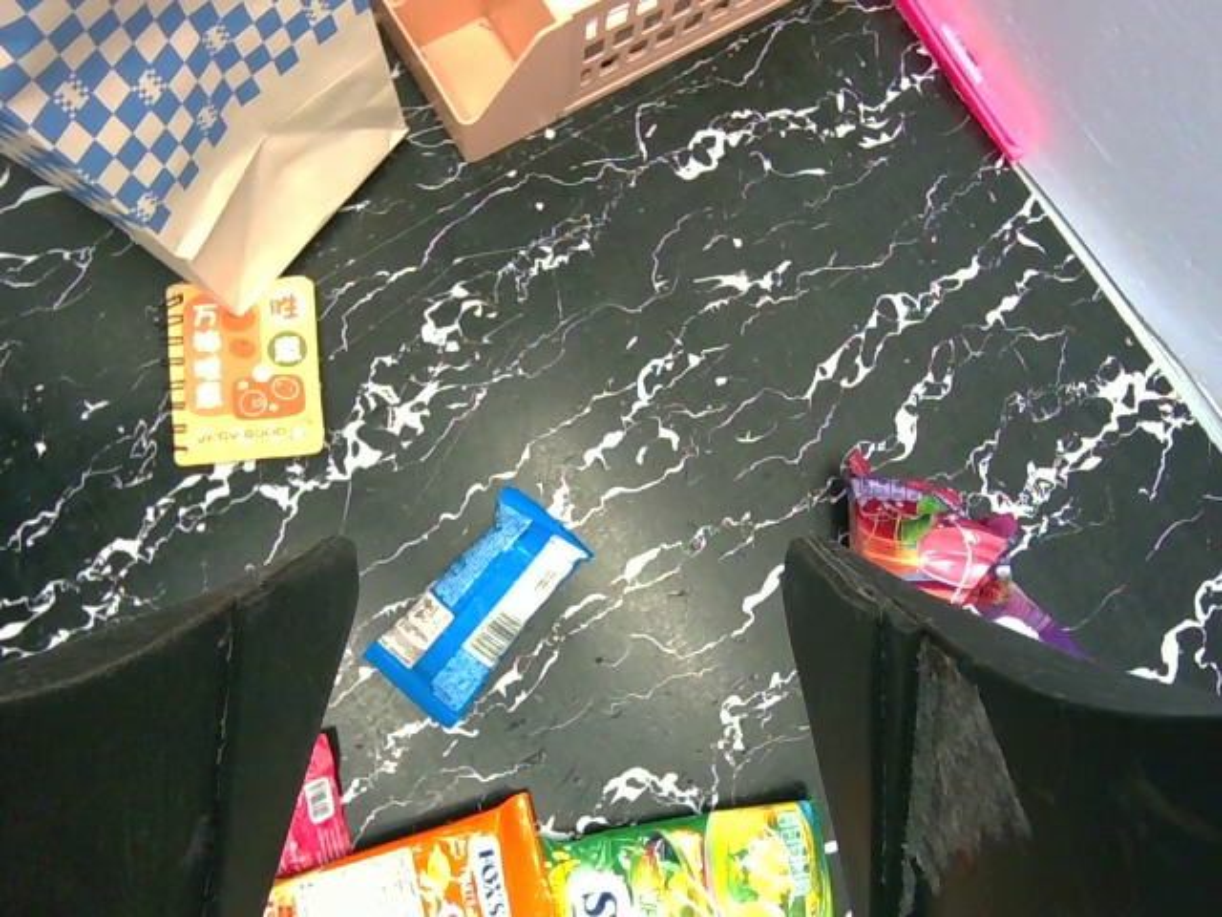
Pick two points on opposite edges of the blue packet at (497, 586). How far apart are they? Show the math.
True size ≈ 12.6 cm
Edges: (406, 692), (555, 520)
Size in pixels = √((555 - 406)² + (692 - 520)²) = 228 px
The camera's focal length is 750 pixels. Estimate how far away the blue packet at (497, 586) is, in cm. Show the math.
Distance from the camera = focal length × true size / size in pixels = 750 × 12.6 / 228 = 41.4 cm
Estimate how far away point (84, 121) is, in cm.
26.4
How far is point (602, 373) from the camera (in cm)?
45.5
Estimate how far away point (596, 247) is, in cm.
46.4
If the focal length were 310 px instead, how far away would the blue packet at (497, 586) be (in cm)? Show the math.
Distance from the camera = focal length × true size / size in pixels = 310 × 12.6 / 228 = 17.1 cm
